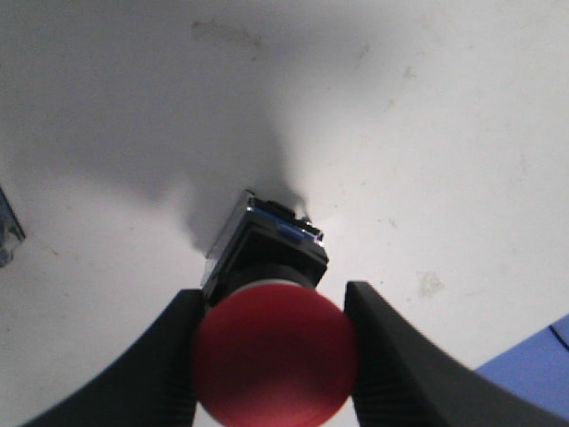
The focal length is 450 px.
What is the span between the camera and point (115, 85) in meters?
0.158

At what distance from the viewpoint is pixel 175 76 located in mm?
159

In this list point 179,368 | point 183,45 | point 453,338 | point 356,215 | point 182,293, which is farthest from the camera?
point 453,338

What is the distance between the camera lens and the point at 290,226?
15.2 centimetres

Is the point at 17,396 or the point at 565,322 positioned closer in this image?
the point at 17,396

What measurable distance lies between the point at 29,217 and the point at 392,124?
141 millimetres

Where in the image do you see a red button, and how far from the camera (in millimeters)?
[274, 355], 97 millimeters

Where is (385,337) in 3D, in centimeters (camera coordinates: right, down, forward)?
(1.9, 2.3, 8.6)

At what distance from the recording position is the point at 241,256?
0.462ft

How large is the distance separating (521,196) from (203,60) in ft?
0.453

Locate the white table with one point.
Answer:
[432,131]

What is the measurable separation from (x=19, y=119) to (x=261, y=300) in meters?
0.117

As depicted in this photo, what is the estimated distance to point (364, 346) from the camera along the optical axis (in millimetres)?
97

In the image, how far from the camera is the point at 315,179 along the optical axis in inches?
6.93

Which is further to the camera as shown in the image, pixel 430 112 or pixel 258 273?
pixel 430 112

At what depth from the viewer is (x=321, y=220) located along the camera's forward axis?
18.2cm

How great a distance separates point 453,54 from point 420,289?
0.096 meters

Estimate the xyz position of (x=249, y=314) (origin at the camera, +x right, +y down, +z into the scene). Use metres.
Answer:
(-0.008, 0.022, 0.099)

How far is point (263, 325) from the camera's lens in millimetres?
98
